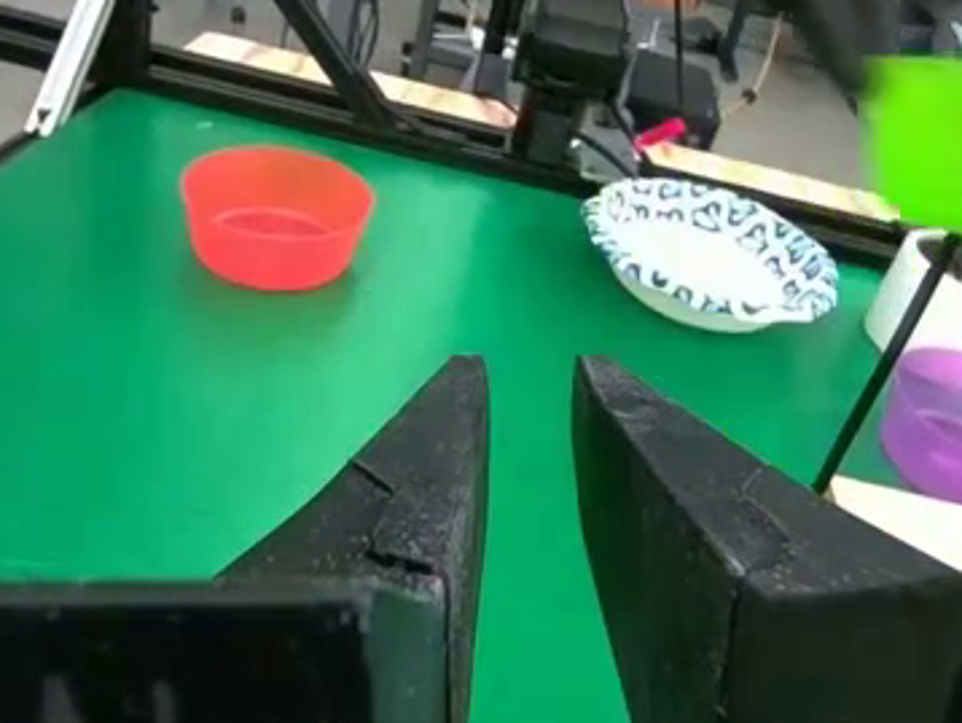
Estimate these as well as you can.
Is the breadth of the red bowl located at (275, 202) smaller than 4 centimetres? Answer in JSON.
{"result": false}
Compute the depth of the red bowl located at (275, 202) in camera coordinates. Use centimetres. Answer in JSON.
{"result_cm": 56.4}
